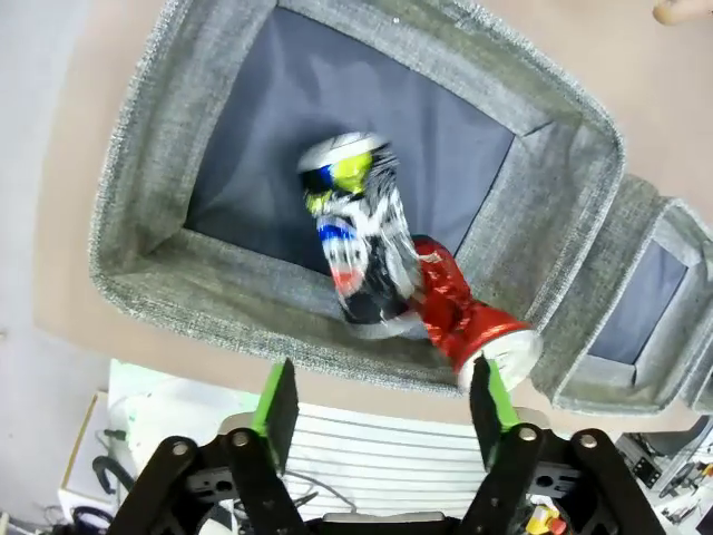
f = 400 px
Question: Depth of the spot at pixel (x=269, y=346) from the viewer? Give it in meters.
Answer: 0.232 m

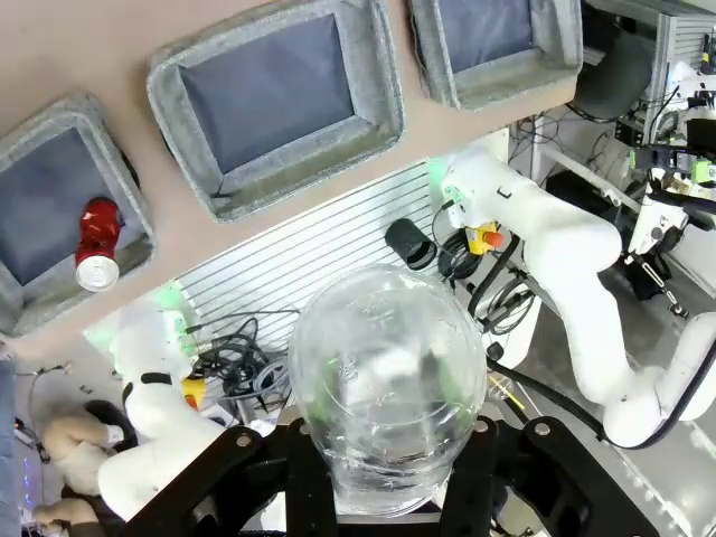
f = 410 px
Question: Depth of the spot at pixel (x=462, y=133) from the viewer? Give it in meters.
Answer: 0.680 m

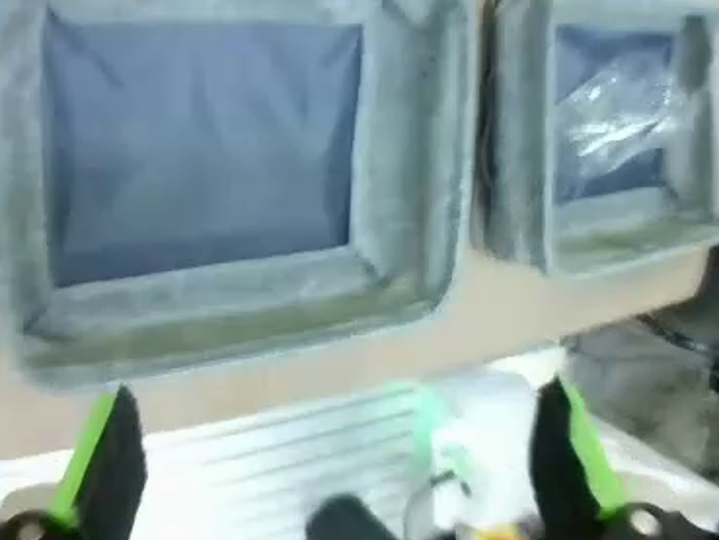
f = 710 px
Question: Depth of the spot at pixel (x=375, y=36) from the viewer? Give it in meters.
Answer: 0.450 m

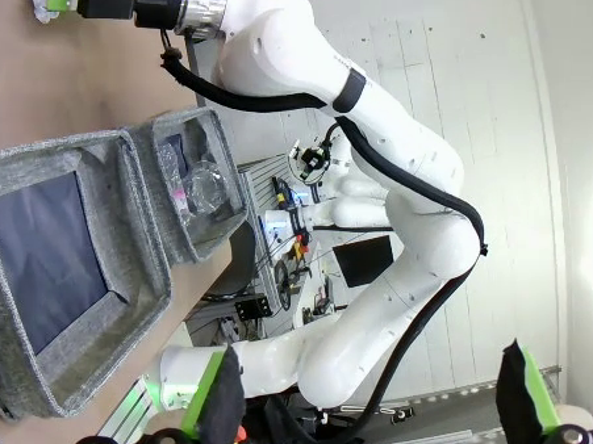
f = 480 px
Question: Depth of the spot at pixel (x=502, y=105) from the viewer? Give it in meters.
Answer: 3.132 m

